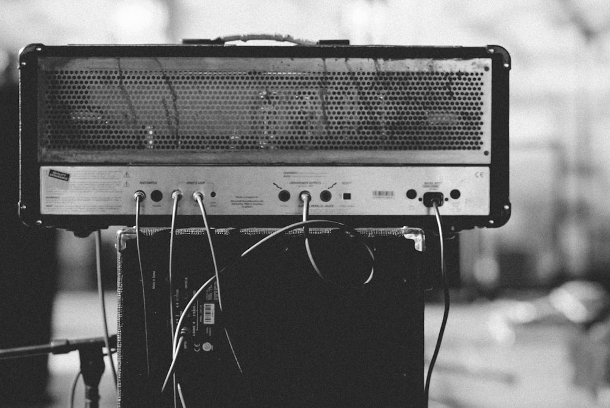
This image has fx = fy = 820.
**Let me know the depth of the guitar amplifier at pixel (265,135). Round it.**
4 ft

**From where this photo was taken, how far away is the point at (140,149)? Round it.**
4 ft

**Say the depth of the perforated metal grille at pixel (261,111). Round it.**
4 ft

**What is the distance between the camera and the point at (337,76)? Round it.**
4 ft

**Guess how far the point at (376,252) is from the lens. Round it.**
4 ft

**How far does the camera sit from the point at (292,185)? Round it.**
4 ft

